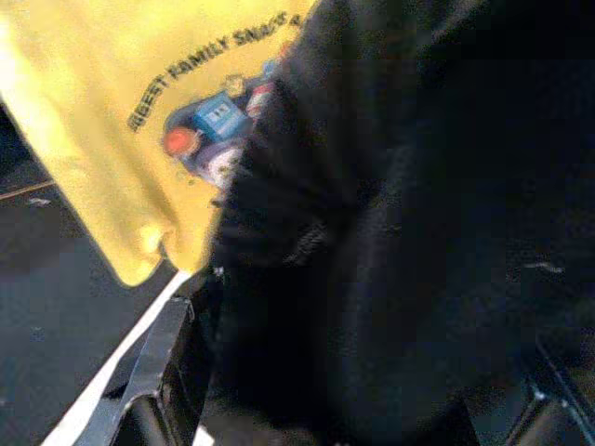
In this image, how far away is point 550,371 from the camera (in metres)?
0.065

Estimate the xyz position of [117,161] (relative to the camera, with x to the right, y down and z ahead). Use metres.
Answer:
(-0.163, -0.056, 0.339)

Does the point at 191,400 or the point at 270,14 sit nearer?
the point at 191,400

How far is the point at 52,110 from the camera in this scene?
0.923ft

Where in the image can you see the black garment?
[409,242]

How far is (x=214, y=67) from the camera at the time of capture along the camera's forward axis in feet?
1.128

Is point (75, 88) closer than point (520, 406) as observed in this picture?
No

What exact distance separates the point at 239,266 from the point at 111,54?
0.273 m

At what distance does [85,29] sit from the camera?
27.6 centimetres

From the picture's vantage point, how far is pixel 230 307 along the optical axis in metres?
0.103

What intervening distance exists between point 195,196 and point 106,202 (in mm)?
88

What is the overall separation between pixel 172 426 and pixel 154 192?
0.339 m

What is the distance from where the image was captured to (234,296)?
104 mm

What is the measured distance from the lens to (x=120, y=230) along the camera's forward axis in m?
0.363

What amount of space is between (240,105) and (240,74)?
0.028m

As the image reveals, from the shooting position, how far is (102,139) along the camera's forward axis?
32.2 cm

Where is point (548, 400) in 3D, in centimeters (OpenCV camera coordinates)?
(4.2, 3.0, 6.4)
